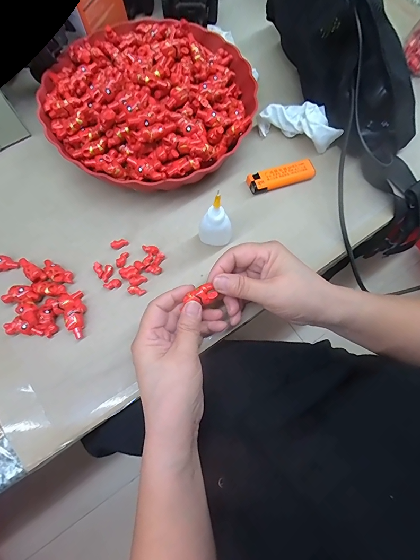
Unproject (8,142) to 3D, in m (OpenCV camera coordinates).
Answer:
(-0.251, -0.171, 0.369)

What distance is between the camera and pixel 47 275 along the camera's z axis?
0.30 m

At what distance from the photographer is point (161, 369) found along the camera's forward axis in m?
0.24

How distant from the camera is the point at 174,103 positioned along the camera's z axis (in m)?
0.31

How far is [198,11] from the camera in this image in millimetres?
413

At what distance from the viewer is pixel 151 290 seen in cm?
31.4

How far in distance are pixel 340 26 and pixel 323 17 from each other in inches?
0.83

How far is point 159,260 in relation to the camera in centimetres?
32.0

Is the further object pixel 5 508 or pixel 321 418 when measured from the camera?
pixel 5 508

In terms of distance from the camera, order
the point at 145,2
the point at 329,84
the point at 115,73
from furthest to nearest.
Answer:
the point at 145,2 > the point at 329,84 > the point at 115,73

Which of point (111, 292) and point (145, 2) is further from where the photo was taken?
point (145, 2)

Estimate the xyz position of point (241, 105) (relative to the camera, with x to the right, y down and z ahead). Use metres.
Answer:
(0.036, -0.201, 0.341)

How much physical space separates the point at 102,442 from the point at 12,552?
2.784 feet

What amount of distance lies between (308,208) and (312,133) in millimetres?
87

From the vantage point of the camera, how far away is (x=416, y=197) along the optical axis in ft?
1.13

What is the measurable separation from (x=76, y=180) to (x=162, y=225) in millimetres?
118

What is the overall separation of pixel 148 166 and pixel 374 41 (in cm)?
27.3

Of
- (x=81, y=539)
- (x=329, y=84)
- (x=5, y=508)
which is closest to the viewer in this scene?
(x=329, y=84)

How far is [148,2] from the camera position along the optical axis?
1.464 feet

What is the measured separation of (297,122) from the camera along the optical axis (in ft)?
1.16

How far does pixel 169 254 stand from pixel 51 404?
187 millimetres

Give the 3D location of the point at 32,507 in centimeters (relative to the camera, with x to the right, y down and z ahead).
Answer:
(-54.0, 69.2, 90.2)

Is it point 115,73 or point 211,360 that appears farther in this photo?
point 211,360
